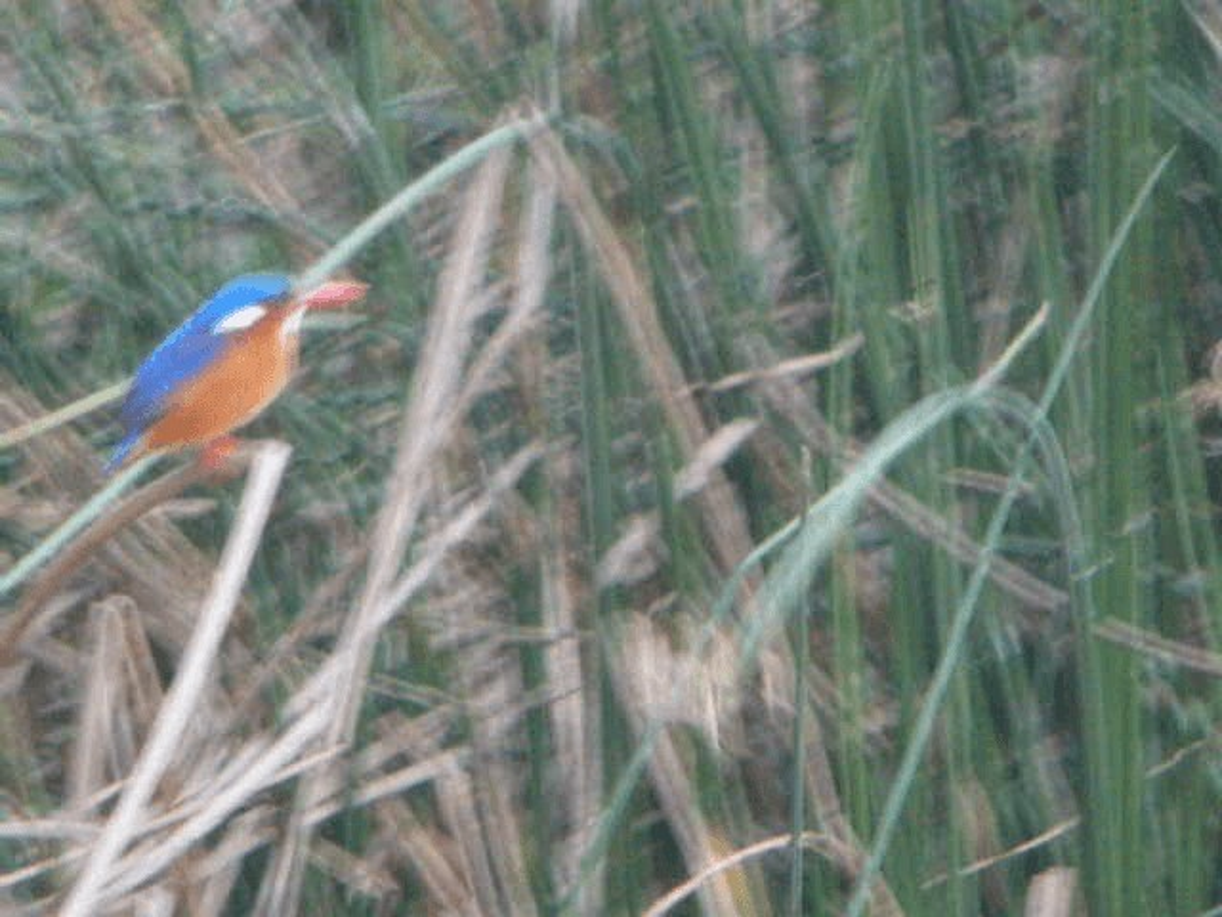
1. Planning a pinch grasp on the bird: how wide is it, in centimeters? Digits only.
4
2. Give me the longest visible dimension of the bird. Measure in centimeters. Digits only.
12
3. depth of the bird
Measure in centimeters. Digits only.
145
